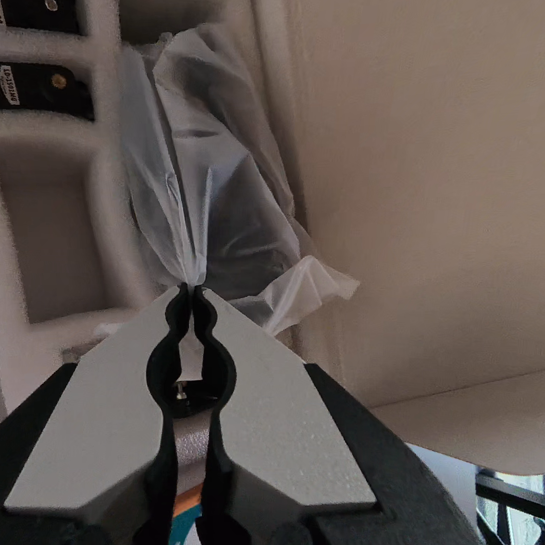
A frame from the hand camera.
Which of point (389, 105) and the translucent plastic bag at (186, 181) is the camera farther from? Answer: point (389, 105)
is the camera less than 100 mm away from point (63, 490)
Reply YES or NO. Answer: YES
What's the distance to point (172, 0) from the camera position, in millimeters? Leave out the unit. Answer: 199
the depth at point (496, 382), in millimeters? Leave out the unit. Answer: 259
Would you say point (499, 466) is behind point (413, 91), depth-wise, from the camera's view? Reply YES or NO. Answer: NO
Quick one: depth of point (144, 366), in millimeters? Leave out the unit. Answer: 87
